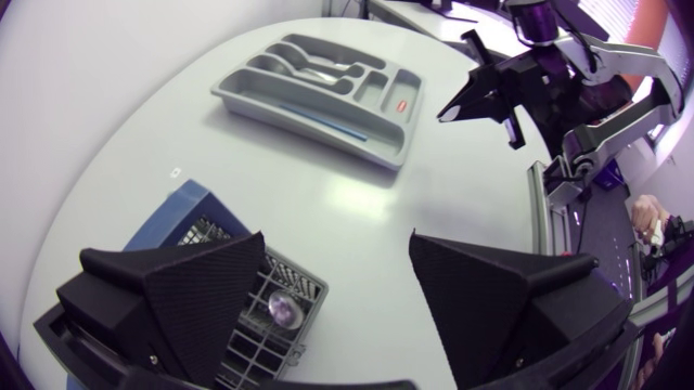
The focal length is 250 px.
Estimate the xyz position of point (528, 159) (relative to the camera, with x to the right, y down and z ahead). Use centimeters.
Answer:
(43.8, -3.8, 43.6)

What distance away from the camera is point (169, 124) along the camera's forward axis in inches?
15.98

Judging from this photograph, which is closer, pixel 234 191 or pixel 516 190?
pixel 234 191

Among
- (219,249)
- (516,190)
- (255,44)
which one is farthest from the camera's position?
(255,44)

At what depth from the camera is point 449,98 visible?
52.2 centimetres

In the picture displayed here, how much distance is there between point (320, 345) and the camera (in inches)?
9.13

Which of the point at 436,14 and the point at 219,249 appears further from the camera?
the point at 436,14

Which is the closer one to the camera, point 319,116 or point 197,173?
point 197,173

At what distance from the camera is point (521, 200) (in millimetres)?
370

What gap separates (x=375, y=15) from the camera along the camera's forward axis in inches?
44.82

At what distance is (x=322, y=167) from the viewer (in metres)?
0.374

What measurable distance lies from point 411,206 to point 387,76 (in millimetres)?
275

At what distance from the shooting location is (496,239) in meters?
0.322

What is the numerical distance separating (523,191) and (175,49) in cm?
87.7

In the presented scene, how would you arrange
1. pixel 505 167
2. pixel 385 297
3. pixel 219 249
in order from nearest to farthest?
pixel 219 249 → pixel 385 297 → pixel 505 167

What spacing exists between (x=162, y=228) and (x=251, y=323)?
0.338 ft

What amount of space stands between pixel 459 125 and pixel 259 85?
1.365 feet

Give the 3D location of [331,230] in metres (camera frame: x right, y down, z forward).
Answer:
(-0.007, 0.070, 0.317)

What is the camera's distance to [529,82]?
0.178 m

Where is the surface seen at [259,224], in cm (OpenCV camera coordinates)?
(-10.3, 6.4, 31.2)

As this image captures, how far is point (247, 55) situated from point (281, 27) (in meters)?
0.215

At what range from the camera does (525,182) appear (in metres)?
0.397

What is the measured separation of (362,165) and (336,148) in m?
0.051
